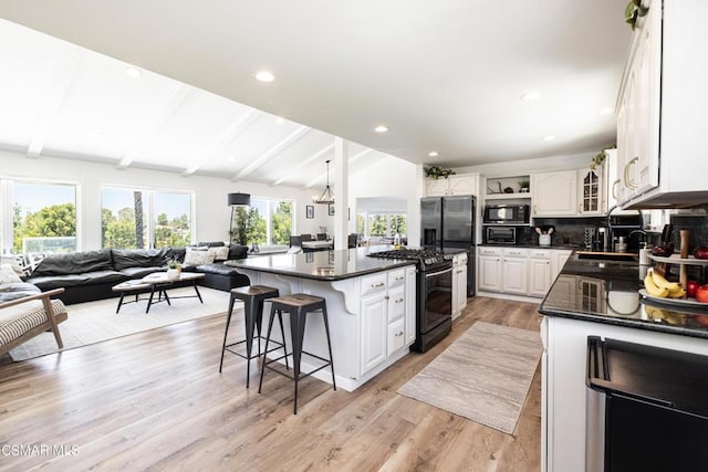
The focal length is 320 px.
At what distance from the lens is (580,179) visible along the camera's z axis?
16.1 feet

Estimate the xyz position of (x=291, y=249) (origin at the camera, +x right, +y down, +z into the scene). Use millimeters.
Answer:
(-1610, 342, 8242)

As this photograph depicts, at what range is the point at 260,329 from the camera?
9.41ft

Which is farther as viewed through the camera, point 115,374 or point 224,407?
point 115,374

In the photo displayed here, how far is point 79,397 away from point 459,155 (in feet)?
17.6

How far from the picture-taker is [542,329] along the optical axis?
4.67 ft

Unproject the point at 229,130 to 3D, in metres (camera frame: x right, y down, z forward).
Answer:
(-2.34, -1.97, 6.01)

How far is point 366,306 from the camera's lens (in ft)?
8.16

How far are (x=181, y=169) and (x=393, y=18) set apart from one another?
681cm

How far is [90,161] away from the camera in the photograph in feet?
19.9

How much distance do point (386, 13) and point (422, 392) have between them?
2.52 m

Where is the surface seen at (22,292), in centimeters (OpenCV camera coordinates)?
(-378, 64, 366)

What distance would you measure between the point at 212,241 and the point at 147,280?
3.44 m

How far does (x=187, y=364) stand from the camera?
9.46ft

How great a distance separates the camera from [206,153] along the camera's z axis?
21.8ft

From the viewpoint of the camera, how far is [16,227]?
535cm

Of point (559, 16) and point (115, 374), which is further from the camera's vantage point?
point (115, 374)

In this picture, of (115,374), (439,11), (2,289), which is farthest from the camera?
(2,289)

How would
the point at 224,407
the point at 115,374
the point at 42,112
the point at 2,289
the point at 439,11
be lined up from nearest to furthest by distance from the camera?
1. the point at 439,11
2. the point at 224,407
3. the point at 115,374
4. the point at 2,289
5. the point at 42,112

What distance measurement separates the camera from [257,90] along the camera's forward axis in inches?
108

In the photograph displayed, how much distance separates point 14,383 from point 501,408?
3.71 m

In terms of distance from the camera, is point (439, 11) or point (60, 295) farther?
point (60, 295)

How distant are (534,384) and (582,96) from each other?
2.56m
